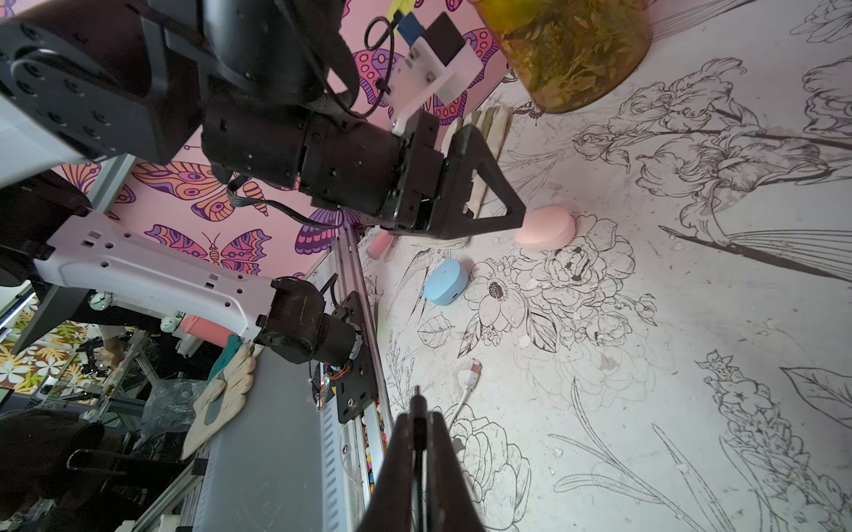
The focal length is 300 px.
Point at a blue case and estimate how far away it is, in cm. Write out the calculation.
Pixel: (445, 285)
Edges: (429, 300), (462, 267)
Size in the image = √((462 - 429)² + (300 - 267)²) = 47 px
Physical size ≈ 5.6 cm
Depth = focal length × physical size / size in the image = 300 × 5.6 / 47 = 35.7 cm
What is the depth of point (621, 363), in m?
0.230
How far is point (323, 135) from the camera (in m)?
0.172
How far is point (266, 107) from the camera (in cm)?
16.0
